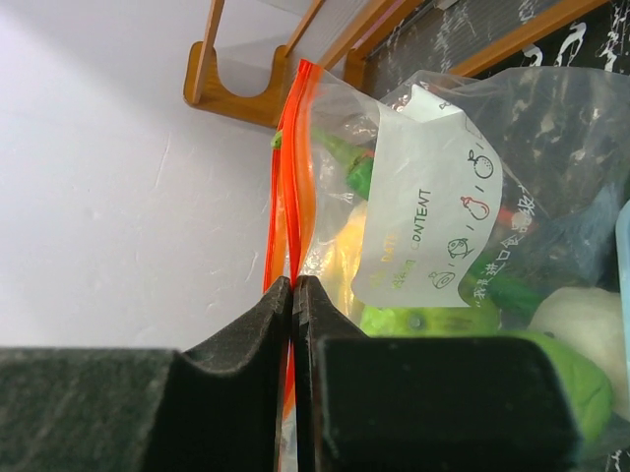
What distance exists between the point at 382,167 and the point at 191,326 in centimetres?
57.9

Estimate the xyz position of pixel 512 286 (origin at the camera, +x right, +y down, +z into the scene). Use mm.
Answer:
(126, 30, 247)

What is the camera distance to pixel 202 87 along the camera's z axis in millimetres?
580

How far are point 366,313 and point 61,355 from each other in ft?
0.573

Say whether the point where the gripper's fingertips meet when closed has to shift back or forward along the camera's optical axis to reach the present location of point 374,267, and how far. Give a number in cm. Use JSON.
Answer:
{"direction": "forward", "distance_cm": 4.2}

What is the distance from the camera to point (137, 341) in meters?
0.649

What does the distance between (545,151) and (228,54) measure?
1.828 ft

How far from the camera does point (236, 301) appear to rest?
0.703 meters

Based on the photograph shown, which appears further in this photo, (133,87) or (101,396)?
(133,87)

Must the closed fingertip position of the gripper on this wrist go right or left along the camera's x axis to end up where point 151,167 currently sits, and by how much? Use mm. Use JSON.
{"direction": "left", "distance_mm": 266}

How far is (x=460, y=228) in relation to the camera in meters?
0.199

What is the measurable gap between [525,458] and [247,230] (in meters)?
0.689

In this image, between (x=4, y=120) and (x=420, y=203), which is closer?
(x=420, y=203)

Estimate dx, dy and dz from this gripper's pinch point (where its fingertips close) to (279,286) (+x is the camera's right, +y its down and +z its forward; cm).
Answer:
(-0.4, -0.1, -2.1)

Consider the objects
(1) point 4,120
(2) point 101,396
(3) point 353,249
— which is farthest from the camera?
(1) point 4,120

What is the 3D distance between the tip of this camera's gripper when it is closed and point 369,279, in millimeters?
54

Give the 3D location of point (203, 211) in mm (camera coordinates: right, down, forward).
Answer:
(-196, -48, 675)

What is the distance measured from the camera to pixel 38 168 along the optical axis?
0.586 metres

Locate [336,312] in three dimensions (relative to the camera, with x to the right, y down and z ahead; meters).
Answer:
(0.005, 0.019, 0.103)

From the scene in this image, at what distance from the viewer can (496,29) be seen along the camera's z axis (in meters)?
0.420

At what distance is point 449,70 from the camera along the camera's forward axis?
46.5 centimetres

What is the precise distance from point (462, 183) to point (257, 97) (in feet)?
1.734

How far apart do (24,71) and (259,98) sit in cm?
35.0

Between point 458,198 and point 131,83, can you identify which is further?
point 131,83

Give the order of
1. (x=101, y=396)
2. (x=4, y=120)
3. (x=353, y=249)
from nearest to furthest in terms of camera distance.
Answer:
(x=101, y=396)
(x=353, y=249)
(x=4, y=120)

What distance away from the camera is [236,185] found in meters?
0.692

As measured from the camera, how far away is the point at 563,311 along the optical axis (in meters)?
0.256
